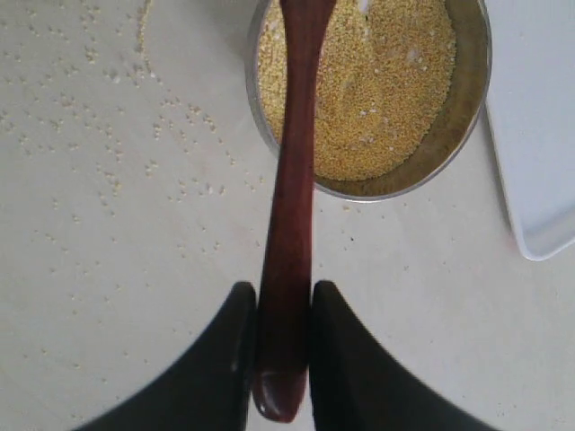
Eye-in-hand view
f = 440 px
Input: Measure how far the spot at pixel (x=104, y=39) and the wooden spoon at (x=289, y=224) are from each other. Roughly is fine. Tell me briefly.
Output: Just about 18 cm.
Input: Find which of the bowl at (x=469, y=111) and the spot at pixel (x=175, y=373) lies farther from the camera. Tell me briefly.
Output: The bowl at (x=469, y=111).
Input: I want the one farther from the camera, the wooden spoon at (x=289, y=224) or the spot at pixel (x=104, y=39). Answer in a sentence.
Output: I'd go with the spot at pixel (x=104, y=39).
